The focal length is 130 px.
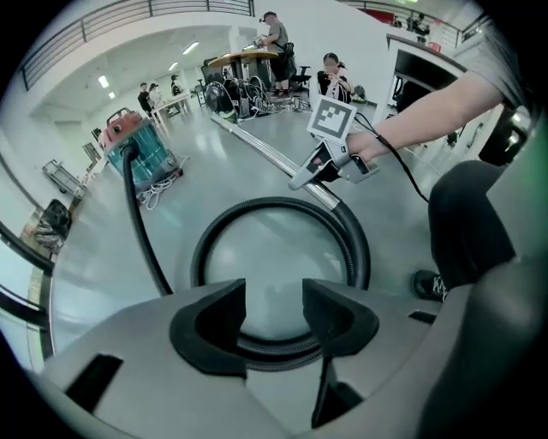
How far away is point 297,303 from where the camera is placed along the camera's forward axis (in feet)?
0.95

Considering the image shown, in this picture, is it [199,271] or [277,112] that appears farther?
[277,112]

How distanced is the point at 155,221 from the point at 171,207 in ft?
0.32

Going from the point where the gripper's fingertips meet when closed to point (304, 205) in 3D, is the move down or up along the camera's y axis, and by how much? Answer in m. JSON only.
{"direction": "up", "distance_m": 0.093}

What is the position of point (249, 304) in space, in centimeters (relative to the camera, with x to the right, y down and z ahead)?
(-6.3, 22.6, 29.2)

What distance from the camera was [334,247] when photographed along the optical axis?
0.37 m

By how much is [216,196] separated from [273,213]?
0.26m

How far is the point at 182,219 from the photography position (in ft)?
1.50

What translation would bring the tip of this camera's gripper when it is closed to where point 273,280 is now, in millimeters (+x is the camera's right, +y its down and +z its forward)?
(-9, 118, 215)

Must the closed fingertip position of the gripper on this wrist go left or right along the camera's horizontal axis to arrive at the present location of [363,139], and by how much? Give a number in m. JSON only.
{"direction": "right", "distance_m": 0.152}

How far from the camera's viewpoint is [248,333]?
0.25 m

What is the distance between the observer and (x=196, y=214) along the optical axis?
0.47m

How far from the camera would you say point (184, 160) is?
0.72 metres

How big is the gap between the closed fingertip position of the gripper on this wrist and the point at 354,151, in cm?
23.2

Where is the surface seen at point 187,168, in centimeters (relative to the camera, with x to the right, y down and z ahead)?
(-51.9, -29.1, 67.2)

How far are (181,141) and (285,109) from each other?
1222mm

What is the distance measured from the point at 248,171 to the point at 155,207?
505mm

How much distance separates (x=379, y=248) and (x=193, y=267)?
57.3cm

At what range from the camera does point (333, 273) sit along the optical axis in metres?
0.32

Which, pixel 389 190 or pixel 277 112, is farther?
pixel 277 112

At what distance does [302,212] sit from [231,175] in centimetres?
38.2

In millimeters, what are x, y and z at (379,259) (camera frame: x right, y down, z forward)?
(325, 131, 323)

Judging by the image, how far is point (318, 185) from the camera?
10.38 inches

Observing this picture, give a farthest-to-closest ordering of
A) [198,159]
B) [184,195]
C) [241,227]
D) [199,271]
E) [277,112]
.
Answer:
[277,112] → [198,159] → [184,195] → [241,227] → [199,271]

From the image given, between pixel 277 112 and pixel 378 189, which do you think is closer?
pixel 378 189

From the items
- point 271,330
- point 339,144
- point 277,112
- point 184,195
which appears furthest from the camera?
point 277,112

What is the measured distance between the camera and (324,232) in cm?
39.5
